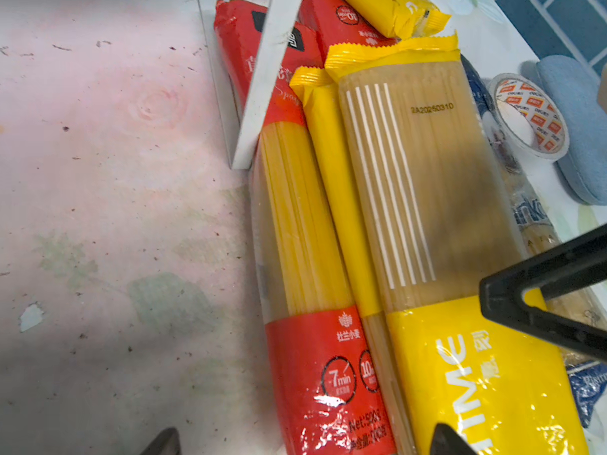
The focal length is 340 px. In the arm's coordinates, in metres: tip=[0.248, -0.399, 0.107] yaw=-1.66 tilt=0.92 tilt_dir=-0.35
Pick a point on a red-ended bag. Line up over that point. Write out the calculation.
Red-ended bag: at (302, 238)
Where the gripper would land: (246, 413)
Error right in the picture ≈ 0.020 m
Error up in the picture ≈ 0.082 m
Picture right, in the arm's axes = (cos(yaw), sin(yaw)) = (cos(-1.66), sin(-1.66)) = (-0.089, -0.996)
Picture up, in the arm's axes = (-sin(yaw), cos(yaw)) = (0.996, -0.089)
Move = error right × picture right + error up × picture up = 0.020 × (-0.089, -0.996) + 0.082 × (0.996, -0.089) = (0.080, -0.027) m
New position = tip + move = (0.248, -0.399) + (0.080, -0.027) = (0.328, -0.426) m
Distance to move = √(0.080² + (-0.027)²) = 0.084 m
Already lined up (within 0.02 m)? 0.084 ≥ 0.02, so no
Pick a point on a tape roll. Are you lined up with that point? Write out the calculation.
Tape roll: at (528, 117)
Where the gripper would land: (246, 413)
Error right in the picture ≈ 0.267 m
Error up in the picture ≈ 0.250 m
Picture right, in the arm's axes = (cos(yaw), sin(yaw)) = (cos(-1.66), sin(-1.66)) = (-0.089, -0.996)
Picture up, in the arm's axes = (-sin(yaw), cos(yaw)) = (0.996, -0.089)
Move = error right × picture right + error up × picture up = 0.267 × (-0.089, -0.996) + 0.250 × (0.996, -0.089) = (0.225, -0.288) m
New position = tip + move = (0.248, -0.399) + (0.225, -0.288) = (0.473, -0.687) m
Distance to move = √(0.225² + (-0.288)²) = 0.365 m
Lined up (within 0.02 m)? 0.365 ≥ 0.02, so no
